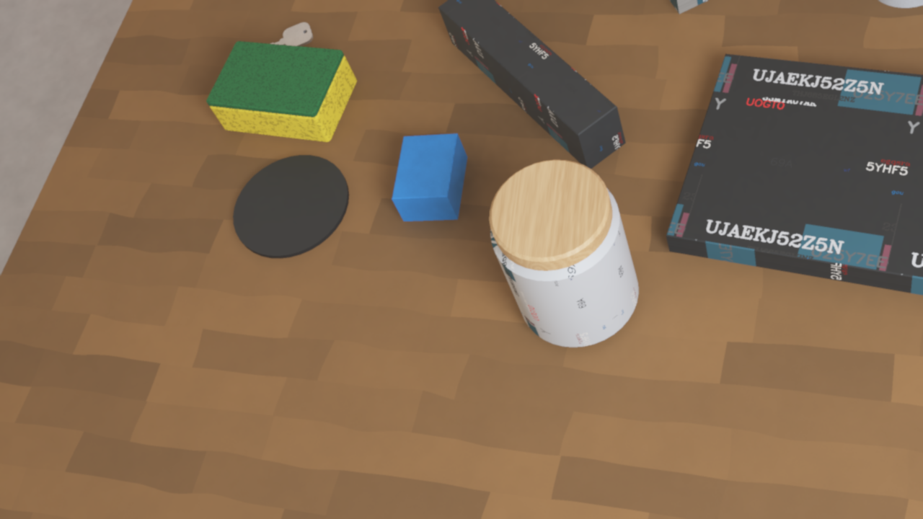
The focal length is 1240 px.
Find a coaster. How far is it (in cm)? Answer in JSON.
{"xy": [290, 206], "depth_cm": 99.6}
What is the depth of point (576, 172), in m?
0.801
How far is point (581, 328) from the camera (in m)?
0.838
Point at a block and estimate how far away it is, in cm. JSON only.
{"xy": [430, 177], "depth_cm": 93.9}
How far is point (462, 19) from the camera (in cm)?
99.8
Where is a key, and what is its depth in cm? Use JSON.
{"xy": [296, 35], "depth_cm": 110.0}
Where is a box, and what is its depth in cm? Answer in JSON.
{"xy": [536, 78], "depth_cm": 94.5}
